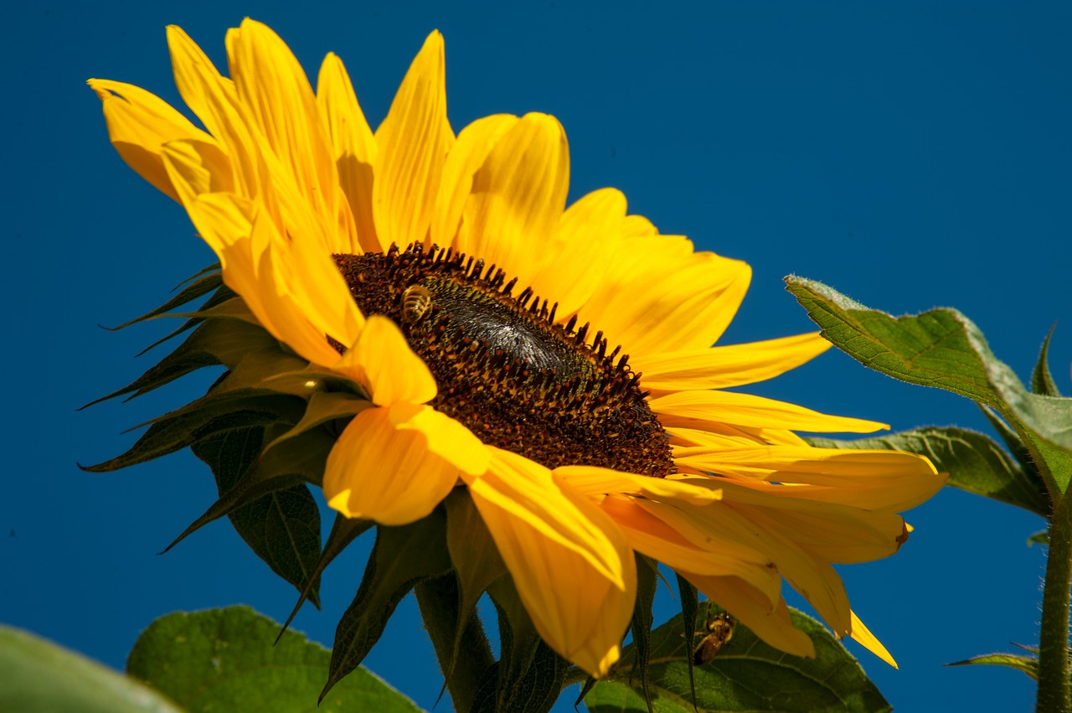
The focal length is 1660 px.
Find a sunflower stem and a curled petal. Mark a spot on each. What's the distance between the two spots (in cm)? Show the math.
Sunflower stem: pixel (446, 636), depth ≈ 40.3 cm
Curled petal: pixel (754, 413), depth ≈ 51.1 cm
Gap across the image ≈ 10.2 cm
Depth gap = 51.1 − 40.3 = 10.8 cm
Distance = √(gap across the image² + depth gap²) = √(10.2² + 10.8²) = 14.9 cm
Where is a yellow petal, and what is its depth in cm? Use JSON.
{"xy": [827, 472], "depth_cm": 43.7}
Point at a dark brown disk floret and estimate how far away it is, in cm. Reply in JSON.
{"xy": [510, 360], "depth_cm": 47.7}
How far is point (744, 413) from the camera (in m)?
0.511
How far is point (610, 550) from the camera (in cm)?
36.2
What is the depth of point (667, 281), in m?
0.551
